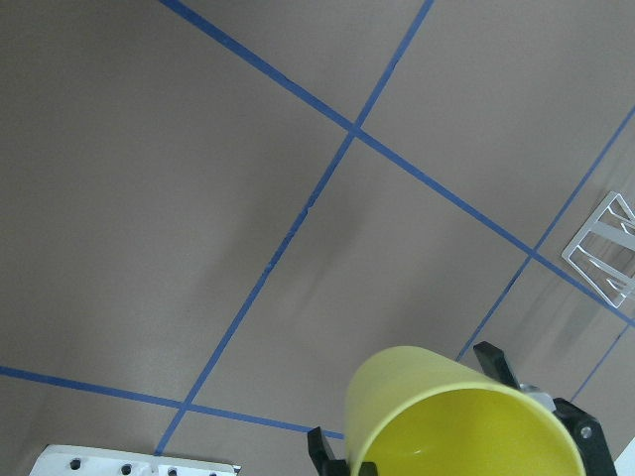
From the look of it, point x=585, y=143 is 676mm from the camera.
Point x=532, y=83 is at a depth of 592mm.
Measured from the camera, point x=528, y=127 is 619mm away.
The nearer to the camera, of point x=5, y=328 and point x=522, y=88, is point x=5, y=328.
Between point x=232, y=355 and point x=593, y=211, the one closer to the camera is point x=232, y=355.
